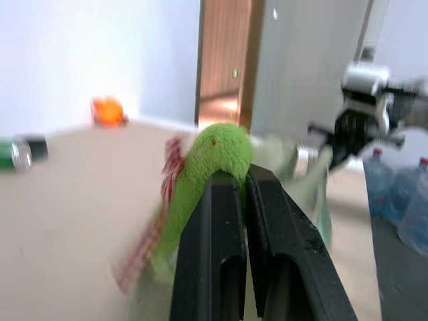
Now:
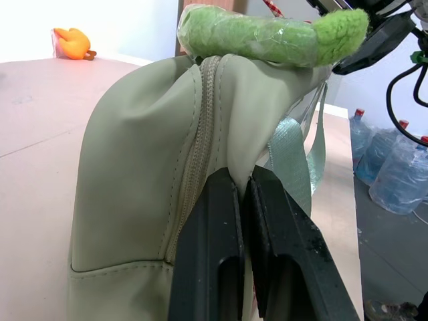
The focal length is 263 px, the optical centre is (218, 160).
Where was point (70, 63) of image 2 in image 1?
[106, 130]
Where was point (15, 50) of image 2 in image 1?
[62, 122]
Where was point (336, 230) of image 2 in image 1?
[354, 293]
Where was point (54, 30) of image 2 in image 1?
[93, 100]
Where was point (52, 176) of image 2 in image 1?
[103, 247]
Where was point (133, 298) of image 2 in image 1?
out of view
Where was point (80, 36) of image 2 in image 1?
[114, 103]
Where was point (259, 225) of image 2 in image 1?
on the gripper
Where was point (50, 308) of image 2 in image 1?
out of view
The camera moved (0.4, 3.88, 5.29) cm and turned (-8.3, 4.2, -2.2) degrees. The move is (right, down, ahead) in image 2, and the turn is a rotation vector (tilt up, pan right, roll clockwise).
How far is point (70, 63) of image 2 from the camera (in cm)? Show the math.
Same point in image 1: (106, 130)
Lens distortion: small
Without the rotation = (106, 130) rotated by (8.3, -4.2, 2.2) degrees = (81, 84)
Disparity in y = 84 - 63 = 21 px
Pixels from centre = 84 - 160 = -76 px
Depth = (focal length · move down - pixels from centre · move ahead) / disparity = (263 · 3.88 - (-76) · 5.29) / 21 = (1020.44 - (-402.04)) / 21 = 1422.48 / 21 = 67.7 cm
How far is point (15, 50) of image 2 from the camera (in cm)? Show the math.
Same point in image 1: (62, 122)
Lens distortion: too large to triangulate
Depth by eye ≈ 60.5 cm
